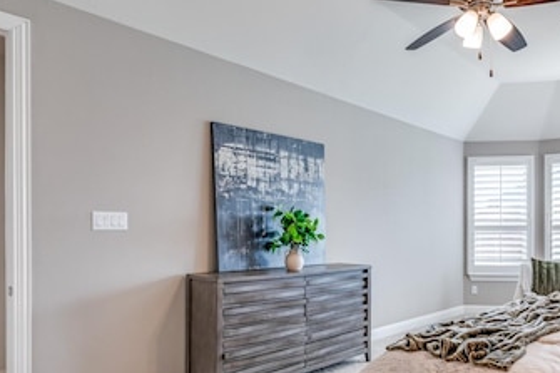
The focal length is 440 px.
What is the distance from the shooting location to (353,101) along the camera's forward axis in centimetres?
475

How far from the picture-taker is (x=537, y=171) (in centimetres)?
583

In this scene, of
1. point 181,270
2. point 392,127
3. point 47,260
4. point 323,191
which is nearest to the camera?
point 47,260

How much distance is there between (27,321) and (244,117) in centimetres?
210

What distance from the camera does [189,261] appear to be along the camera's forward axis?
3477mm

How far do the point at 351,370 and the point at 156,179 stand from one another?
2281 mm

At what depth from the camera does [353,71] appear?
4418 mm

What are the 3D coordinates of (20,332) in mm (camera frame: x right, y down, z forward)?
(-1454, 856, 2766)

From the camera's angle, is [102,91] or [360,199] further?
[360,199]

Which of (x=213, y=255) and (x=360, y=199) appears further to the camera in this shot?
(x=360, y=199)

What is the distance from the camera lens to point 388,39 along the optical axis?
14.0 ft

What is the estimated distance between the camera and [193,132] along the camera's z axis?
11.7 ft

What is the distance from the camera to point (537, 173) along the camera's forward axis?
5.83 metres

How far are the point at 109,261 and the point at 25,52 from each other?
51.6 inches

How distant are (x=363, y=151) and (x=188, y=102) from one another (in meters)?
2.05

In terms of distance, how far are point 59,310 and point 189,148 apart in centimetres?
140

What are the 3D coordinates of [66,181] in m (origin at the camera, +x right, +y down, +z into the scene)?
(-1.27, -0.01, 3.02)

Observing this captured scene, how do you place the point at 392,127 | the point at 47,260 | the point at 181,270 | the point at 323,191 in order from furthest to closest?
1. the point at 392,127
2. the point at 323,191
3. the point at 181,270
4. the point at 47,260

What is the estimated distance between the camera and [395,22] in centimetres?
409

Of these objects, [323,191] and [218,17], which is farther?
[323,191]

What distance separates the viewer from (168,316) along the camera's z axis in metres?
3.32

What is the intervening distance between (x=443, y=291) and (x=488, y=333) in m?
4.17

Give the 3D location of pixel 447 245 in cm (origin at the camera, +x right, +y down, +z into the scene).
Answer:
(236, 82, 586)
